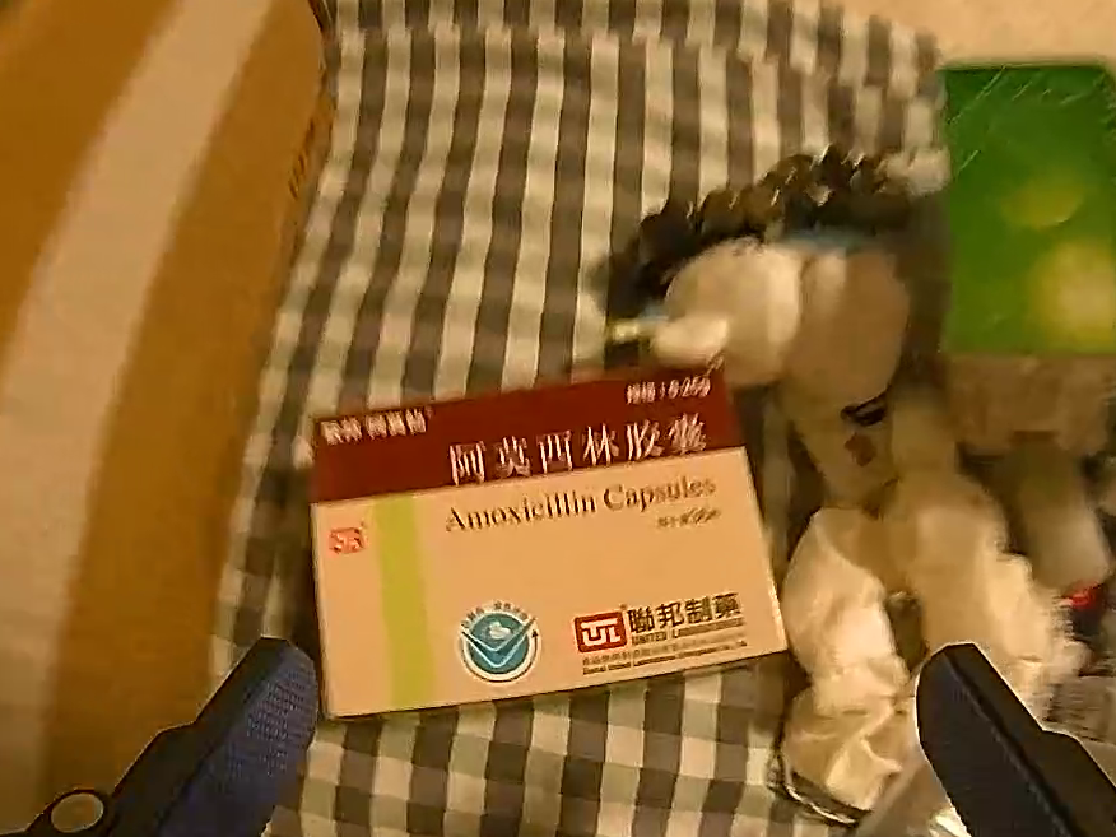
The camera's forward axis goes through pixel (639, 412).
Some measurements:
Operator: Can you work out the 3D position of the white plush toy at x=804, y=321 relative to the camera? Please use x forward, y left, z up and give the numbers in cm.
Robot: (19.1, -4.7, 2.5)
